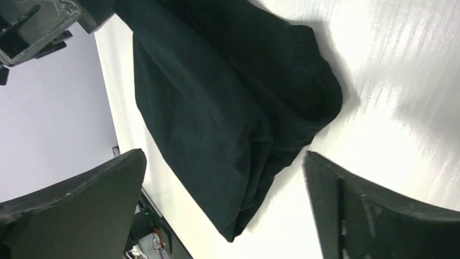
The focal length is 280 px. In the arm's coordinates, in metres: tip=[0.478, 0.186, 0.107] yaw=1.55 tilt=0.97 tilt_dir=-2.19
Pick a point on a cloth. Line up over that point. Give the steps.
Cloth: pixel (238, 97)
Going straight down, the gripper lands at: (298, 126)
Error right in the image ≈ -0.039 m
Error up in the image ≈ 0.016 m
Image right, in the arm's axes = (cos(yaw), sin(yaw)) = (cos(1.55), sin(1.55)) = (0.021, 1.000)
Image up, in the arm's axes = (-sin(yaw), cos(yaw)) = (-1.000, 0.021)
Move = error right × image right + error up × image up = -0.039 × (0.021, 1.000) + 0.016 × (-1.000, 0.021) = (-0.017, -0.039) m
Goal = tip + move = (0.478, 0.186) + (-0.017, -0.039) = (0.461, 0.147) m
Distance to move = √((-0.017)² + (-0.039)²) = 0.043 m
Lined up already (within 0.02 m)? 0.043 ≥ 0.02, so no
